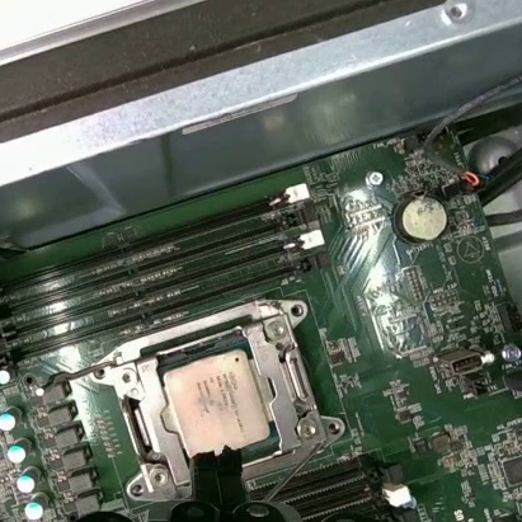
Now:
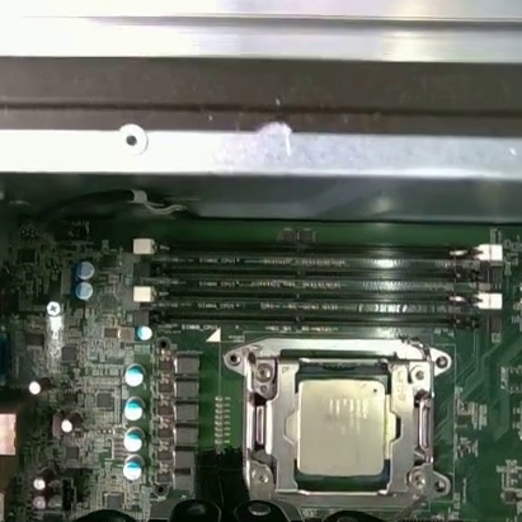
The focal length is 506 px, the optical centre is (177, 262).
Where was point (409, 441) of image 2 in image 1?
[287, 396]
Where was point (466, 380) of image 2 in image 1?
[328, 319]
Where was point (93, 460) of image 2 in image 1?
[0, 511]
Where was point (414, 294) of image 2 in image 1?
[250, 254]
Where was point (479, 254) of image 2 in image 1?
[288, 198]
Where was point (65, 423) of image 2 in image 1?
out of view
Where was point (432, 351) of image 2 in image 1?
[283, 303]
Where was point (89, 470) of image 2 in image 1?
[0, 521]
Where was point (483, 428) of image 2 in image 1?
[358, 359]
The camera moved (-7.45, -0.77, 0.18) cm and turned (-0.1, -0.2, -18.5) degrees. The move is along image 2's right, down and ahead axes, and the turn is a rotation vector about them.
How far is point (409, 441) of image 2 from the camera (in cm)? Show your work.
In image 1: (287, 396)
Lens distortion: small
With the camera's turn undone = (287, 396) rotated by (0.1, 0.2, 18.5) degrees = (241, 423)
Disparity in x = 241 - 409 = -168 px
Pixels from centre = 241 - 177 = 64 px
Depth = (focal length * move right - pixels from centre * move ahead) / disparity = (506 * (-7.45) - 64 * 0.18) / (-168) = (-3769.7 - 11.52) / (-168) = -3781.22 / (-168) = 22.5 cm
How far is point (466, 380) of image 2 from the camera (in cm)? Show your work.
In image 1: (328, 319)
Lens distortion: small
With the camera's turn undone = (328, 319) rotated by (0.1, 0.2, 18.5) degrees = (304, 363)
Disparity in x = 304 - 466 = -162 px
Pixels from centre = 304 - 177 = 127 px
Depth = (focal length * move right - pixels from centre * move ahead) / disparity = (506 * (-7.45) - 127 * 0.18) / (-162) = (-3769.7 - 22.86) / (-162) = -3792.56 / (-162) = 23.4 cm
